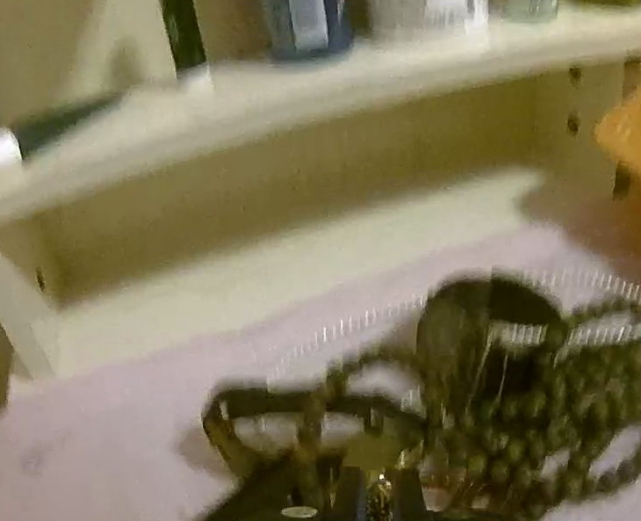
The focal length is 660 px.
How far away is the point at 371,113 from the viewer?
0.391m

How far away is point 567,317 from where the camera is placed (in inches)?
9.09

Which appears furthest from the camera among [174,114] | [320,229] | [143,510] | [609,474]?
[320,229]

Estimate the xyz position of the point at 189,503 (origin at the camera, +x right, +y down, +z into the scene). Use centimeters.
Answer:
(-5.0, 8.9, 22.7)

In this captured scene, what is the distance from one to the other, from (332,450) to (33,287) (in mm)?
195

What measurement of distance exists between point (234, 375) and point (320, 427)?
0.284 ft

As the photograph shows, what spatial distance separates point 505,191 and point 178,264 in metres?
0.195

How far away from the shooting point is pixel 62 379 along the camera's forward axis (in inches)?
11.82

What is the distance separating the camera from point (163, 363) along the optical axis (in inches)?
11.64

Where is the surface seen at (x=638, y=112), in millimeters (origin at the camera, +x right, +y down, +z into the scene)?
(161, -80, 301)

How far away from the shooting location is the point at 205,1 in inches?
12.50

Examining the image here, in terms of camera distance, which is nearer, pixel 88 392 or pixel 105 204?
pixel 88 392

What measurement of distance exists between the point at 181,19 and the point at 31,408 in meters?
0.194

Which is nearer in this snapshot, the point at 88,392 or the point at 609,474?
the point at 609,474

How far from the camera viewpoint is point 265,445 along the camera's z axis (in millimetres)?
226

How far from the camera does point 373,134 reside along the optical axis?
0.398 m

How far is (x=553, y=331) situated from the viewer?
8.81 inches

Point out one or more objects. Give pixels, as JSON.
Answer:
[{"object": "black watch", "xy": [488, 313]}]
